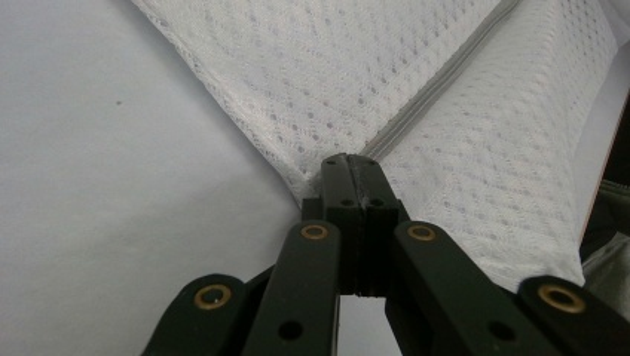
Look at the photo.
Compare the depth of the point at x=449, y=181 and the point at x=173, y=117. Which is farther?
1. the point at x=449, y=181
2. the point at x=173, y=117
1

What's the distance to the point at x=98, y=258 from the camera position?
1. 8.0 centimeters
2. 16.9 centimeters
1

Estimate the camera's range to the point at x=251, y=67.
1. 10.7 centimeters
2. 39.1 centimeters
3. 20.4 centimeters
1

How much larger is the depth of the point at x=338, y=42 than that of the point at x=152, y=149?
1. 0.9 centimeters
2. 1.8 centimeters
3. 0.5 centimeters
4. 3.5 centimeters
4

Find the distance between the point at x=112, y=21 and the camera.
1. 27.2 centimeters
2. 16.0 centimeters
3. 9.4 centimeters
3

